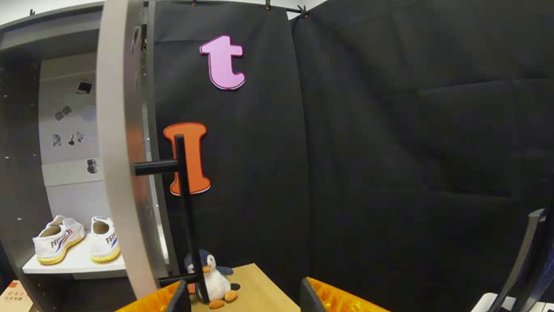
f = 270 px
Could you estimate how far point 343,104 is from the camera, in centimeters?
111.7 cm
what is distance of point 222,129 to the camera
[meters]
1.150 m
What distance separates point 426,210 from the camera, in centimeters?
80.8 cm
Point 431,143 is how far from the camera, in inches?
30.7 in
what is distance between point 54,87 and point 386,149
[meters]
1.172 m
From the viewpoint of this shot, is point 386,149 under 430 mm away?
no
